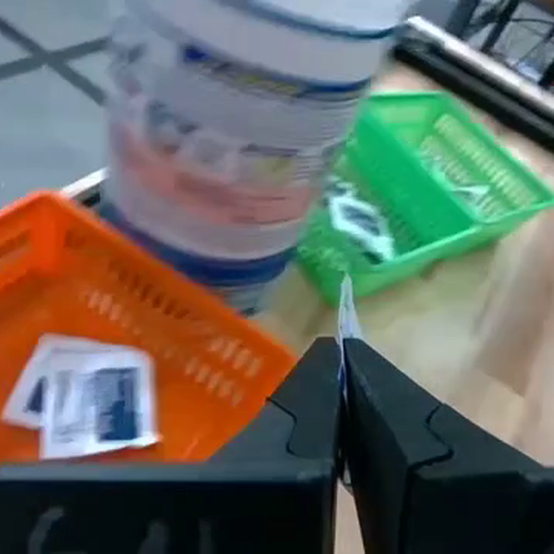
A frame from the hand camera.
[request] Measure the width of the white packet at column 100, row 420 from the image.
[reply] 4.7 centimetres
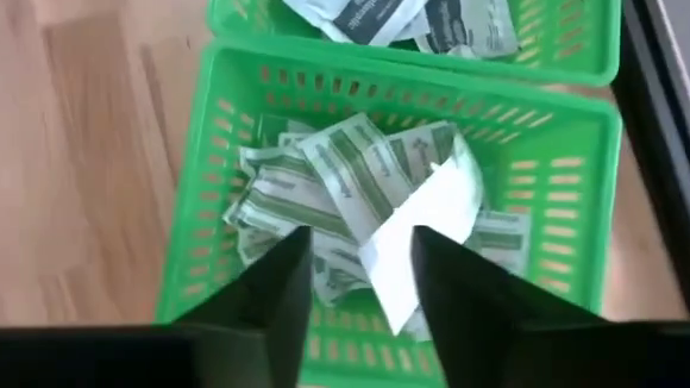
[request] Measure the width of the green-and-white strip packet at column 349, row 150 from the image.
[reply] 3.0 centimetres
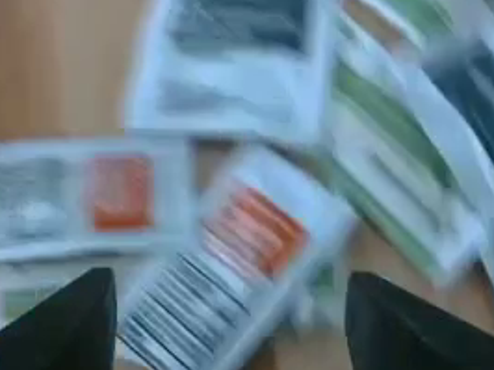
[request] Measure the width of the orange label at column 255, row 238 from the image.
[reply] 2.0 centimetres
